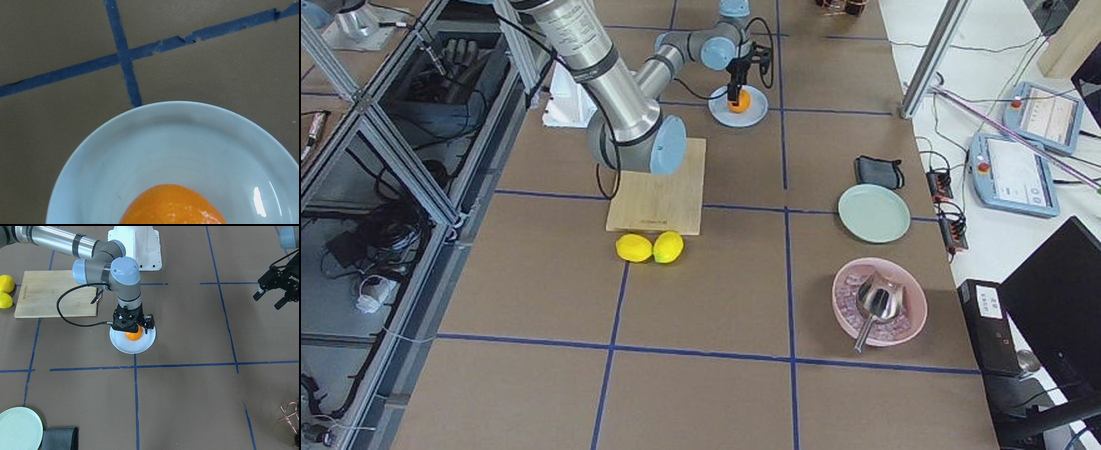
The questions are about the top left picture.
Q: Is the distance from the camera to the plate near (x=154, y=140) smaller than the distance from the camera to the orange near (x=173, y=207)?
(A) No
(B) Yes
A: A
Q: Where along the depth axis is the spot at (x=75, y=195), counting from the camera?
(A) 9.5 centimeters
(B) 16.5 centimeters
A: B
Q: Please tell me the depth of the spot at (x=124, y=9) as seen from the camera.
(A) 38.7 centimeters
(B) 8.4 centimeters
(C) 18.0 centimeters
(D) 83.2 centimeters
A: C
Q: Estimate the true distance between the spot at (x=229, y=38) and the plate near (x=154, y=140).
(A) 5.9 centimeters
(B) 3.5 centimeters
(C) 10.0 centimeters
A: C
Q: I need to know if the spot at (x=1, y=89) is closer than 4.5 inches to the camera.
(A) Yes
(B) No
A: B
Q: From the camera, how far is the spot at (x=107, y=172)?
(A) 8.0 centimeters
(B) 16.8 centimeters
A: B
